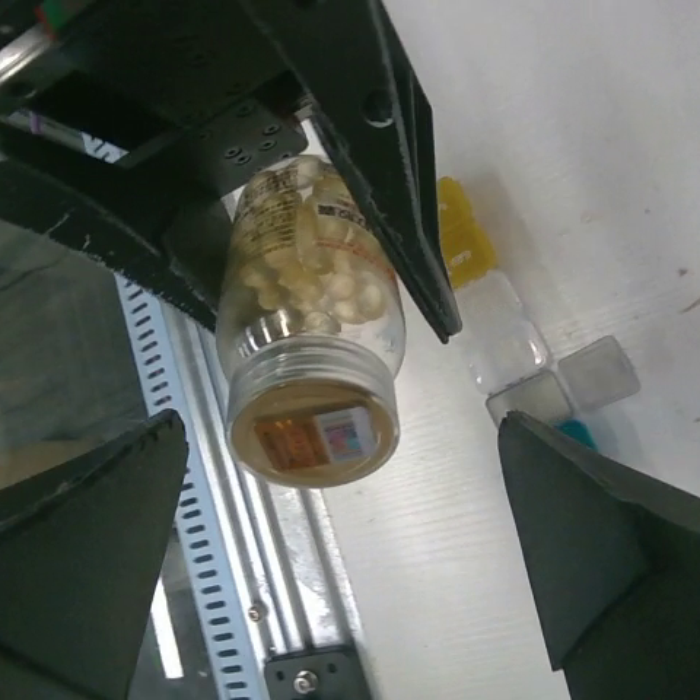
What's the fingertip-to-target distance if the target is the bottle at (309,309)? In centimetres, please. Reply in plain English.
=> The separation between the fingertips and the bottle at (309,309) measures 3.3 centimeters.
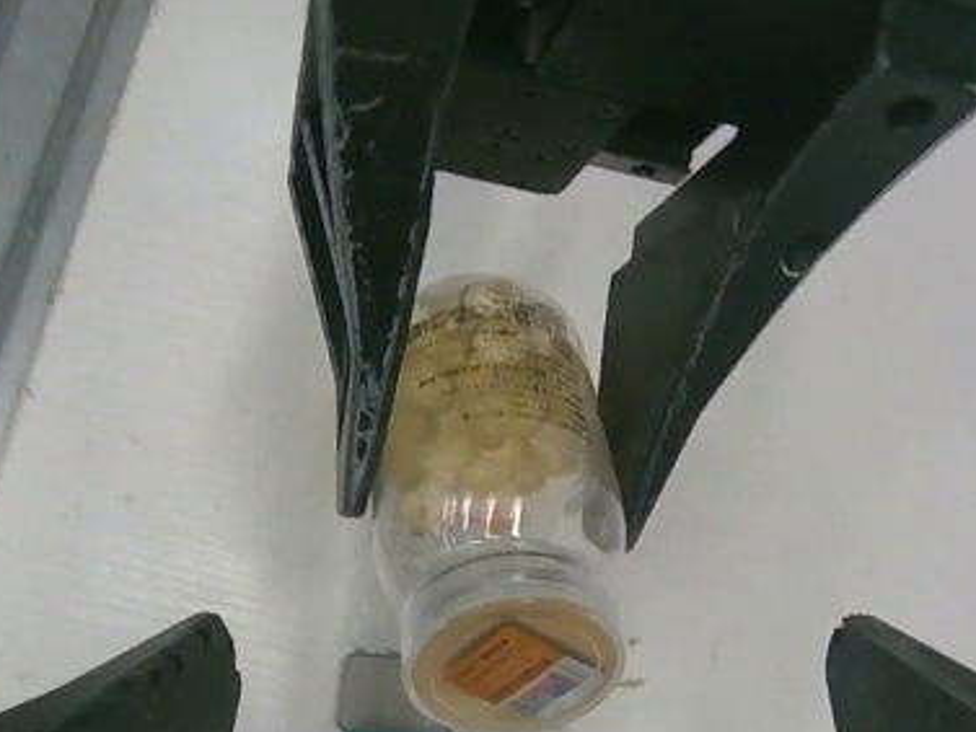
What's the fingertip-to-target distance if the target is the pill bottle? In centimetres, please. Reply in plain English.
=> The separation between the fingertips and the pill bottle measures 3.7 centimeters.
